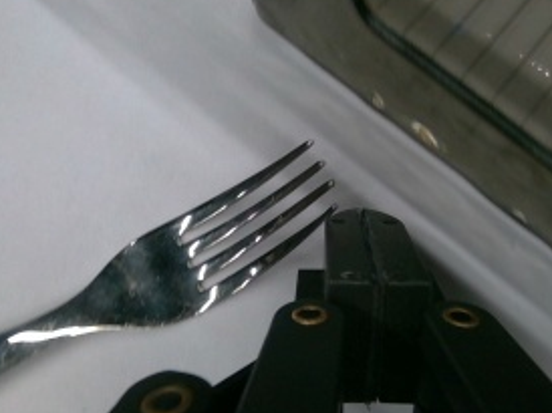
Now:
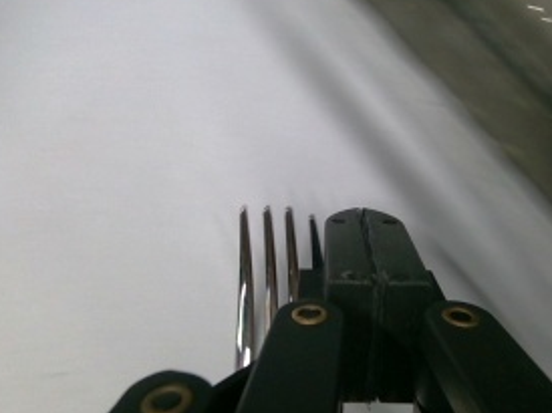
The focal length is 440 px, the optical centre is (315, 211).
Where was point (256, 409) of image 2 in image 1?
on the gripper
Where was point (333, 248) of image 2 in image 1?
on the gripper
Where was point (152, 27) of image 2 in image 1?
out of view
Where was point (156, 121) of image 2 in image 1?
out of view
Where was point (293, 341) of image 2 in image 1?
on the gripper
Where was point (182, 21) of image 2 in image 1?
out of view
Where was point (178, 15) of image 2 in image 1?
out of view
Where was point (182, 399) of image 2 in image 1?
on the gripper
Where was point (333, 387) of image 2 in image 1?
on the gripper
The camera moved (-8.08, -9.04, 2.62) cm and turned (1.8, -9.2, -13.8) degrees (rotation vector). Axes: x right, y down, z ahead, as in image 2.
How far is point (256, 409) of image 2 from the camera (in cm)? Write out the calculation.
Same point in image 1: it moves with the camera, so can't triangulate
Depth ≈ 5.1 cm
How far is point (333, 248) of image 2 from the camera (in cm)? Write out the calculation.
Same point in image 1: it moves with the camera, so can't triangulate
Depth ≈ 8.3 cm
